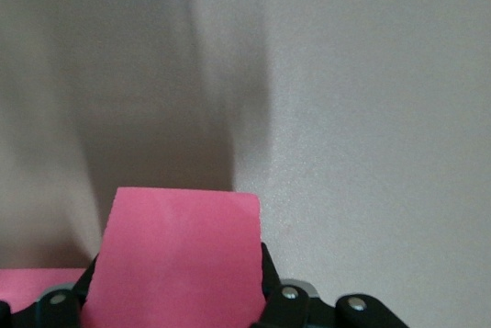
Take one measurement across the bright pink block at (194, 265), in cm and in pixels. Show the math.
Real size: about 5.5 cm
Endpoints: (97, 260), (261, 270)
Apparent size = sqrt((261 - 97)^2 + (270 - 260)^2) = 164 px
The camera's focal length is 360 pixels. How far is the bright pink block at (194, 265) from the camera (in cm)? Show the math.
Depth = focal length * real size / apparent size = 360 * 5.5 / 164 = 12.1 cm
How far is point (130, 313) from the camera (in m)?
0.105
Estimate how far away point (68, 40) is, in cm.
17.0
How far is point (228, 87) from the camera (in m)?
0.177
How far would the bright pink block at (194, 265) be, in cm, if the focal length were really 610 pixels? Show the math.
Depth = focal length * real size / apparent size = 610 * 5.5 / 164 = 20.5 cm
